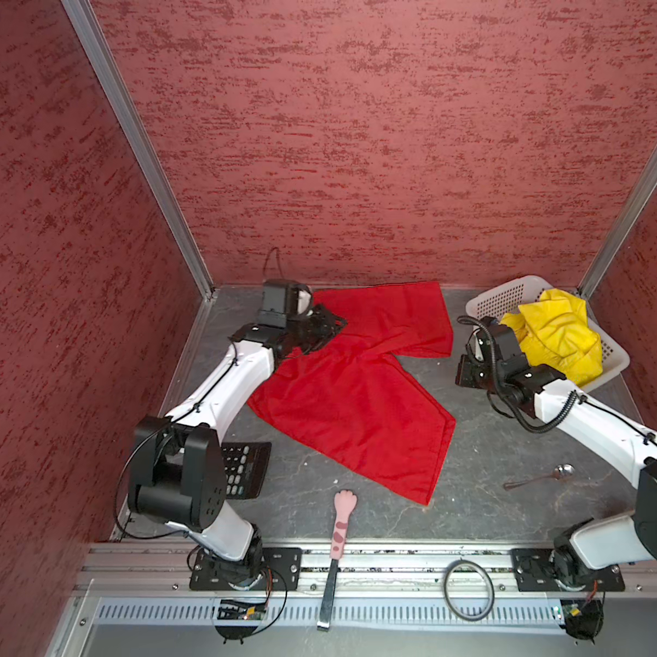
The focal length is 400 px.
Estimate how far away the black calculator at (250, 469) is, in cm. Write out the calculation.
Real size ≈ 12.1 cm
Edge pixels: (250, 441), (250, 497)
Size in the image = 497 - 441 = 56 px
Depth = focal length · real size / size in the image = 400 · 12.1 / 56 = 86.4 cm
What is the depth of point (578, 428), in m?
0.555
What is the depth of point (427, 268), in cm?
122.0
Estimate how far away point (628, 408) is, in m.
1.043
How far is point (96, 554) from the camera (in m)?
0.778
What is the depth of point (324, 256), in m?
1.183
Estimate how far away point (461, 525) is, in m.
0.810
